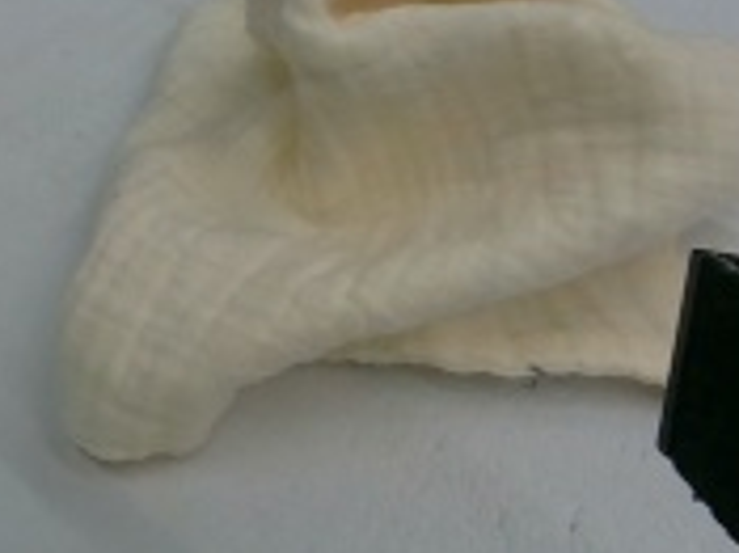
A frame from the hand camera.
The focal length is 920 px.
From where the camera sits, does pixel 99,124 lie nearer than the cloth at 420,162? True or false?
false

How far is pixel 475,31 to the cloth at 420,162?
29 mm

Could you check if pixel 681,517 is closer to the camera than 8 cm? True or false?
false

